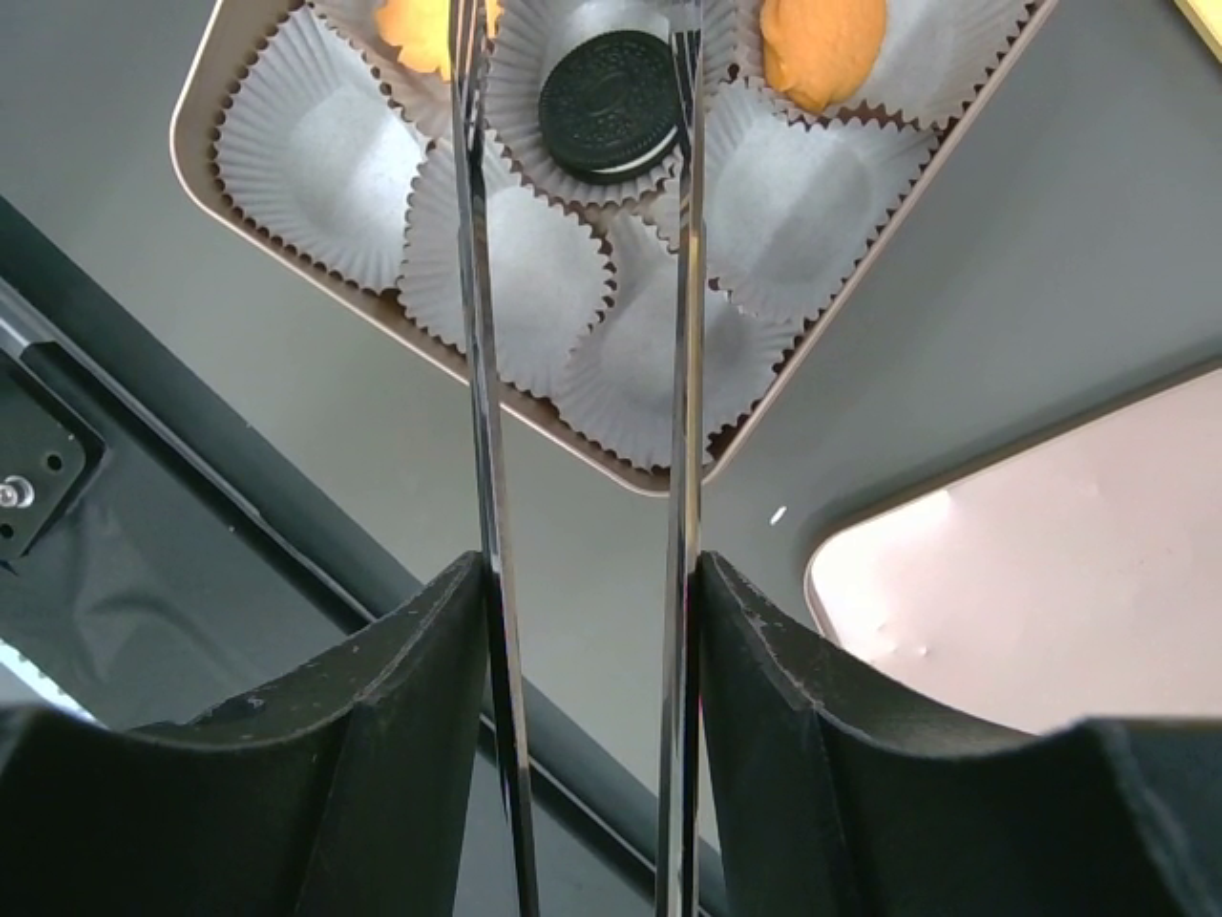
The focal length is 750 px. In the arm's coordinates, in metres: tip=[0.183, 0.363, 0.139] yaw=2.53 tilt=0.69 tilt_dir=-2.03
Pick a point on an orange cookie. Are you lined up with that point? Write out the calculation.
Orange cookie: pixel (821, 42)
Where the gripper would land, going straight down: (626, 484)
Gap right in the picture: about 0.052 m
Gap up in the picture: about 0.127 m
Picture right, in the arm's axes = (cos(yaw), sin(yaw)) = (cos(2.53), sin(2.53)) = (-0.819, 0.574)
Picture up, in the arm's axes = (-sin(yaw), cos(yaw)) = (-0.574, -0.819)
Move = gap right * picture right + gap up * picture up = 0.052 * (-0.819, 0.574) + 0.127 * (-0.574, -0.819) = (-0.115, -0.074) m
Goal = tip + move = (0.183, 0.363) + (-0.115, -0.074) = (0.068, 0.289) m
Distance to move = sqrt((-0.115)^2 + (-0.074)^2) = 0.137 m
Lined up (within 0.02 m)? 0.137 >= 0.02, so no
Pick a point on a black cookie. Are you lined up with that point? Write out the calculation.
Black cookie: pixel (608, 100)
Where the gripper would land, going straight down: (626, 484)
Gap right in the picture: about -0.009 m
Gap up in the picture: about 0.112 m
Picture right, in the arm's axes = (cos(yaw), sin(yaw)) = (cos(2.53), sin(2.53)) = (-0.819, 0.574)
Picture up, in the arm's axes = (-sin(yaw), cos(yaw)) = (-0.574, -0.819)
Move = gap right * picture right + gap up * picture up = -0.009 * (-0.819, 0.574) + 0.112 * (-0.574, -0.819) = (-0.057, -0.097) m
Goal = tip + move = (0.183, 0.363) + (-0.057, -0.097) = (0.126, 0.266) m
Distance to move = sqrt((-0.057)^2 + (-0.097)^2) = 0.113 m
Lined up (within 0.02 m)? 0.113 >= 0.02, so no
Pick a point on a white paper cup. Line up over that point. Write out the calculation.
White paper cup: pixel (316, 157)
Where the gripper would land, going straight down: (626, 484)
Gap right in the picture: about -0.111 m
Gap up in the picture: about 0.101 m
Picture right, in the arm's axes = (cos(yaw), sin(yaw)) = (cos(2.53), sin(2.53)) = (-0.819, 0.574)
Picture up, in the arm's axes = (-sin(yaw), cos(yaw)) = (-0.574, -0.819)
Move = gap right * picture right + gap up * picture up = -0.111 * (-0.819, 0.574) + 0.101 * (-0.574, -0.819) = (0.033, -0.146) m
Goal = tip + move = (0.183, 0.363) + (0.033, -0.146) = (0.216, 0.217) m
Distance to move = sqrt(0.033^2 + (-0.146)^2) = 0.150 m
Lined up to begin with (within 0.02 m)? 0.150 >= 0.02, so no
